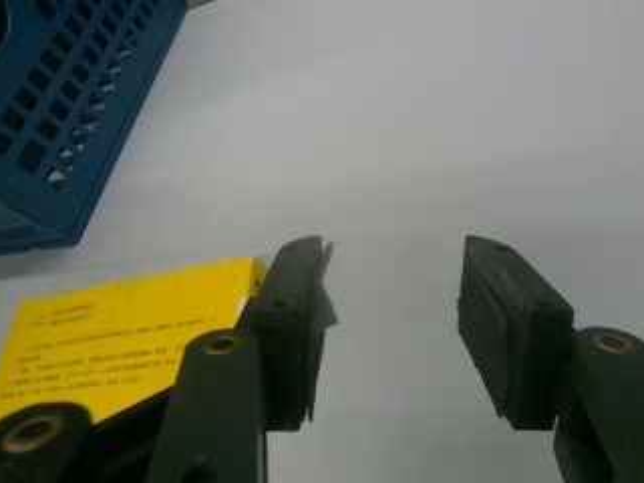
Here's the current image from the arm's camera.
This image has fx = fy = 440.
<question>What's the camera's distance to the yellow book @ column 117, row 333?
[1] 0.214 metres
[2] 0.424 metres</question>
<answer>1</answer>
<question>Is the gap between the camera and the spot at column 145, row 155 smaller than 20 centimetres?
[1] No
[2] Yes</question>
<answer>1</answer>
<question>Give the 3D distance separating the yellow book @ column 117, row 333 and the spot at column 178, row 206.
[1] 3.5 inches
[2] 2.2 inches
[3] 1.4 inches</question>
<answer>1</answer>
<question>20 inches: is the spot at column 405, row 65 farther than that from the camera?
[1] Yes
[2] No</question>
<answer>2</answer>
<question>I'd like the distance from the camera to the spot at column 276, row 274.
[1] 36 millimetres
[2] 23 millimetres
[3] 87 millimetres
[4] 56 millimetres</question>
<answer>3</answer>
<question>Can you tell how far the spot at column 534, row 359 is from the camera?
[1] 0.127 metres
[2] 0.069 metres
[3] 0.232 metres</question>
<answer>2</answer>
